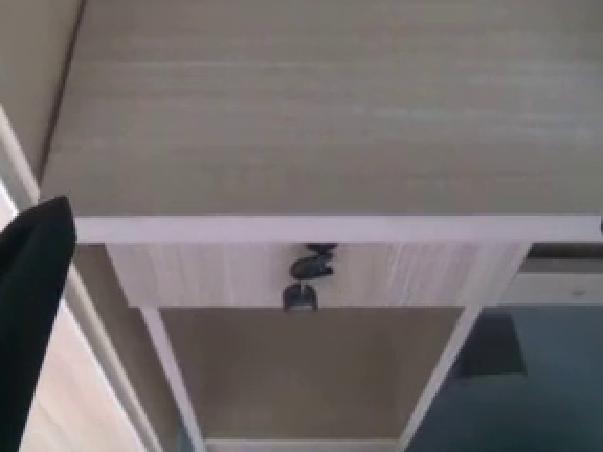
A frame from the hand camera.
Camera-to-spot at pixel <333, 181> range? about 427 mm
Which is the more distant of the spot at pixel <423, 26> and the spot at pixel <407, 402>? the spot at pixel <407, 402>
Report the point-to-point distance between the spot at pixel <403, 84> and the spot at pixel <423, 26>. about 64 mm
Which sits closer to the camera, the spot at pixel <285, 252> or the spot at pixel <488, 400>, in this frame? the spot at pixel <285, 252>
